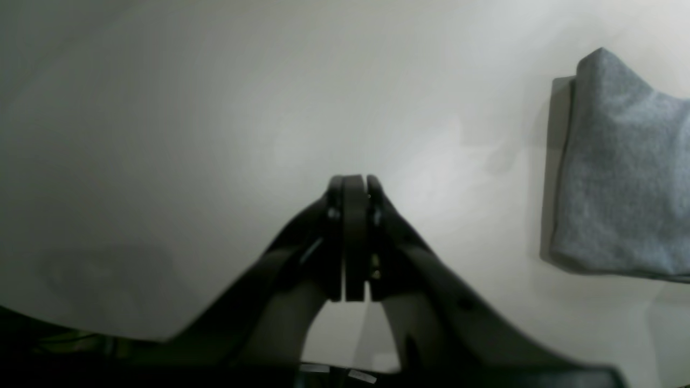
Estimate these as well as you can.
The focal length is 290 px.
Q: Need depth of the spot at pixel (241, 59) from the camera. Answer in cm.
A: I'd say 26.5 centimetres.
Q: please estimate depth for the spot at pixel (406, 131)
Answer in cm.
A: Somewhere near 25.0 centimetres.
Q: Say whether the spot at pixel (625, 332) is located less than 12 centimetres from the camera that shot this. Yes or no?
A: no
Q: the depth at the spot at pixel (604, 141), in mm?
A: Maybe 240 millimetres.
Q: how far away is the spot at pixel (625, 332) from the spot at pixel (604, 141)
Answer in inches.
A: Approximately 6.0 inches.
